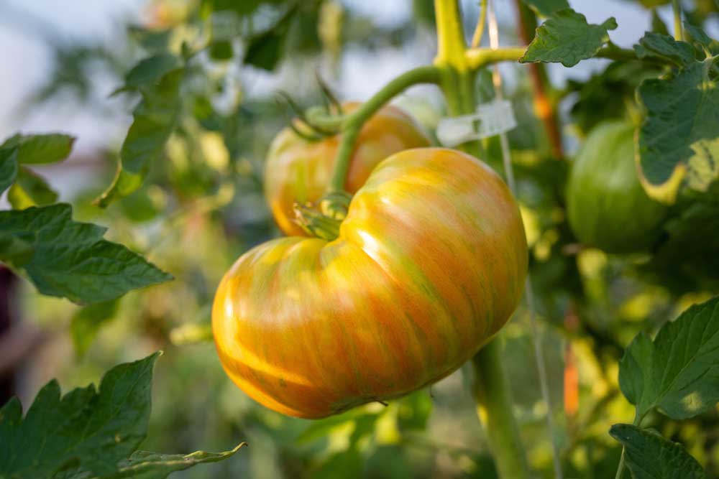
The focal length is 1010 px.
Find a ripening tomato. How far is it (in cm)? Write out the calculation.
Location: (376, 290)
Endpoints: (231, 376), (516, 204)
Apparent span = √((516 - 231)² + (376 - 204)²) = 333 px
True span ≈ 11.7 cm
Depth = focal length × true span / apparent span = 1010 × 11.7 / 333 = 35.5 cm
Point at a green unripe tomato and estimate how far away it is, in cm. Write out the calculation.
Location: (611, 193)
Endpoints: (597, 126), (623, 252)
Apparent span = √((623 - 597)² + (252 - 126)²) = 129 px
True span ≈ 6.3 cm
Depth = focal length × true span / apparent span = 1010 × 6.3 / 129 = 49.3 cm
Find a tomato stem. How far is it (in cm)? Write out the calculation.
Location: (367, 113)
Endpoints: (328, 192), (430, 65)
Apparent span = √((430 - 328)² + (192 - 65)²) = 163 px
True span ≈ 6.6 cm
Depth = focal length × true span / apparent span = 1010 × 6.6 / 163 = 40.9 cm
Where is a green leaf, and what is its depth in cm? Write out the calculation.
Location: (145, 135)
Endpoints: (105, 207), (178, 69)
Apparent span = √((178 - 105)² + (207 - 69)²) = 156 px
True span ≈ 6.5 cm
Depth = focal length × true span / apparent span = 1010 × 6.5 / 156 = 42.1 cm
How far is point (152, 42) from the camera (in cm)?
53.7
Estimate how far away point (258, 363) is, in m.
0.359
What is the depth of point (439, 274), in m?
0.348
